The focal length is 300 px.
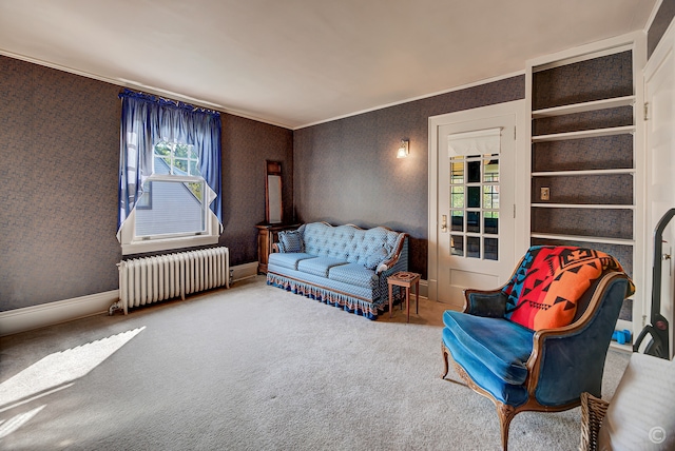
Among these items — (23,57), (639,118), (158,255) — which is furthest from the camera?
(158,255)

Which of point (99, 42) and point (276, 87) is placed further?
point (276, 87)

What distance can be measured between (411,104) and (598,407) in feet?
12.5

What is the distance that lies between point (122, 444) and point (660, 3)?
4.44 meters

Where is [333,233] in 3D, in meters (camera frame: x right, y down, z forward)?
(-0.06, 0.12, 4.64)

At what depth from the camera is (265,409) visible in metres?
1.92

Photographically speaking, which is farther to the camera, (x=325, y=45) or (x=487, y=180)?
(x=487, y=180)

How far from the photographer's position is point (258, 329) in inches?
123

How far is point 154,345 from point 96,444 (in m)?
1.19

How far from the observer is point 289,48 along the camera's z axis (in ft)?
9.12

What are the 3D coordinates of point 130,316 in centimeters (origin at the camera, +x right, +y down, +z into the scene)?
(-238, 105, 345)

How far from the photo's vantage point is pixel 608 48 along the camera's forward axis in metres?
2.69

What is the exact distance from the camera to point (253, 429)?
1754mm

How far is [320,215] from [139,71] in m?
3.20

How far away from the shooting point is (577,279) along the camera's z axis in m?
1.82

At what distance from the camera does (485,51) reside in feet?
9.30

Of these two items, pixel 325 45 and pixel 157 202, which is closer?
pixel 325 45

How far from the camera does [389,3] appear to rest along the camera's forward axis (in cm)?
215

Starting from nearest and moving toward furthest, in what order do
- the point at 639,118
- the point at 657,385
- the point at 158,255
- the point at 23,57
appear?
the point at 657,385, the point at 639,118, the point at 23,57, the point at 158,255

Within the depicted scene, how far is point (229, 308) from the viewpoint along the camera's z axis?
3.70 m

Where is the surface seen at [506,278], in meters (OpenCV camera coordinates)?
(1.96, 0.62, 3.47)

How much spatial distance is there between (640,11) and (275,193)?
4.78 meters

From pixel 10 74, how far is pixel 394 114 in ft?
13.9
